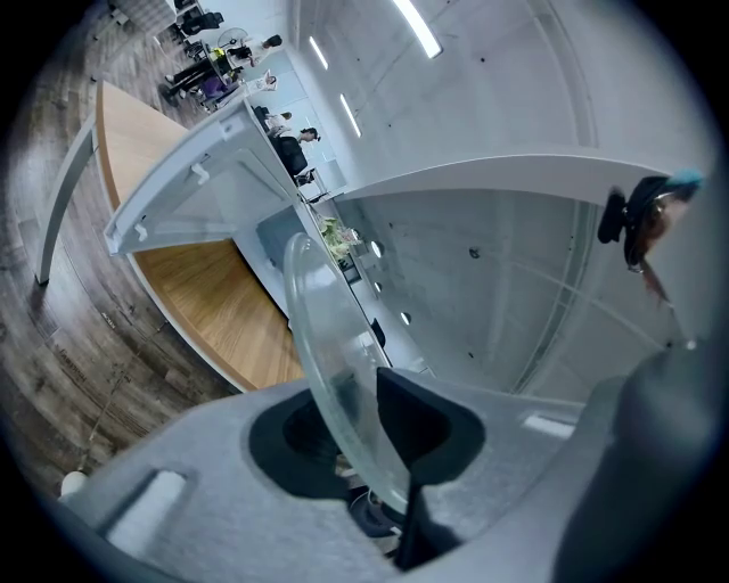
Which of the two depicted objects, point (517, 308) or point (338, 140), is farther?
point (338, 140)

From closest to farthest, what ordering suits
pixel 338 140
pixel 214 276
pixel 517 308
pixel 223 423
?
pixel 223 423 → pixel 214 276 → pixel 517 308 → pixel 338 140

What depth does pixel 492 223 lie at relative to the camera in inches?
77.28

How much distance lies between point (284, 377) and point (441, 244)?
3360 mm

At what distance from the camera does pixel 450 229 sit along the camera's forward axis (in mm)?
2692

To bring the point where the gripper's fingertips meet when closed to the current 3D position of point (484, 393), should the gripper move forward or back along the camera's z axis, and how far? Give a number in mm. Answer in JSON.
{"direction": "back", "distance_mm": 52}

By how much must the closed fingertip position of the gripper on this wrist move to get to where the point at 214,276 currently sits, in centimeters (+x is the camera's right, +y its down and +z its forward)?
(-34.0, -8.3, 20.4)

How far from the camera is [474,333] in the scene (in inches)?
135.13

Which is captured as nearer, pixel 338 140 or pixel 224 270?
pixel 224 270

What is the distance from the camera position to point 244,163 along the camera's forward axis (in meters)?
0.15

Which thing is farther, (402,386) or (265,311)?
(265,311)

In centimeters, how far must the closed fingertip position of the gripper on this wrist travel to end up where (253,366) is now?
33.6

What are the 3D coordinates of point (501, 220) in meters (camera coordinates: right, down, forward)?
(1.819, -0.910, 1.824)

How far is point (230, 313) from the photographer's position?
0.32 m

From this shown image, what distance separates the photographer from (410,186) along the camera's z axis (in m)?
1.76

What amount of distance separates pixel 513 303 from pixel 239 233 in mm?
3310

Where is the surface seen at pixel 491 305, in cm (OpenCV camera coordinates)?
(230.4, 29.8, 268.4)

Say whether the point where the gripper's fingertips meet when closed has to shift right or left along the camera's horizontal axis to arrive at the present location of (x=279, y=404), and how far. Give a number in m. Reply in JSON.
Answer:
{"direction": "left", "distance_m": 0.041}

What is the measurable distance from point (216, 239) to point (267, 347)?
306mm

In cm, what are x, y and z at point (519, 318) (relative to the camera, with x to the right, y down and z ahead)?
(254.9, 47.4, 222.3)

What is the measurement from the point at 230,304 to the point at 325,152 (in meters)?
5.24

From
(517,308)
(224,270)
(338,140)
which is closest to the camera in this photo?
(224,270)

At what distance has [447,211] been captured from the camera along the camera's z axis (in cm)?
254.7

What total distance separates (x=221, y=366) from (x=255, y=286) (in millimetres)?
283

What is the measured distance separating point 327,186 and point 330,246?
4868mm

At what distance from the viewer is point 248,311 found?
0.39 metres

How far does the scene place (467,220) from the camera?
230.3 cm
